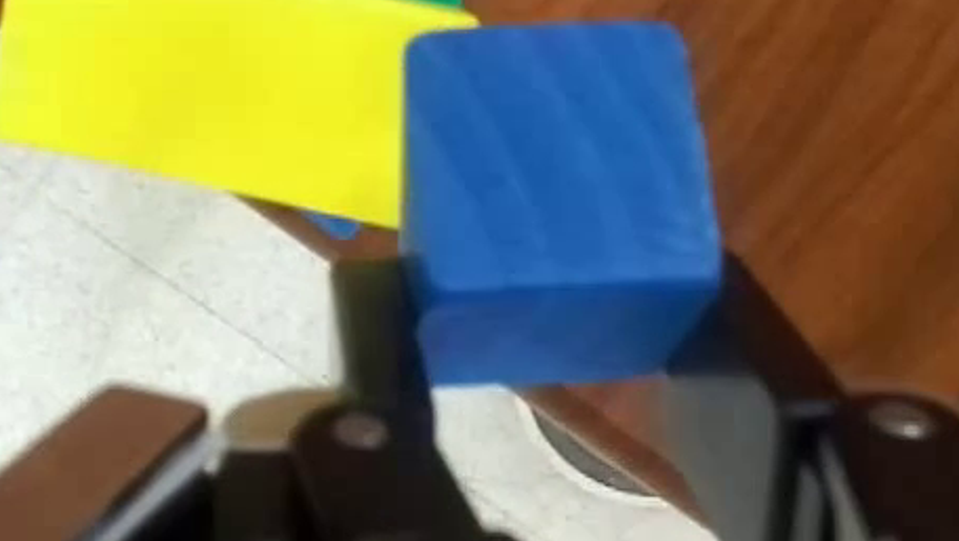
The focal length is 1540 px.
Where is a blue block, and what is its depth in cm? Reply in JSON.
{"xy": [562, 249], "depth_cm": 15.9}
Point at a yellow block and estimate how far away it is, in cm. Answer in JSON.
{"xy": [198, 66], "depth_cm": 19.0}
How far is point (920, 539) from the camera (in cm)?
10.4
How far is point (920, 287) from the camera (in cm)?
26.8
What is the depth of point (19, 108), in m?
0.19
